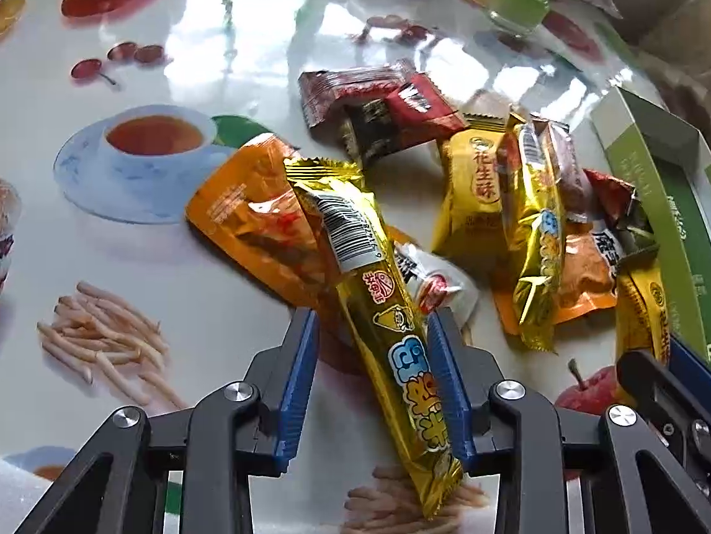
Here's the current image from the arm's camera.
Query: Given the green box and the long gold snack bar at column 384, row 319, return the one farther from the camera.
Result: The more distant is the green box.
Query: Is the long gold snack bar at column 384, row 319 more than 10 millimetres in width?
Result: Yep.
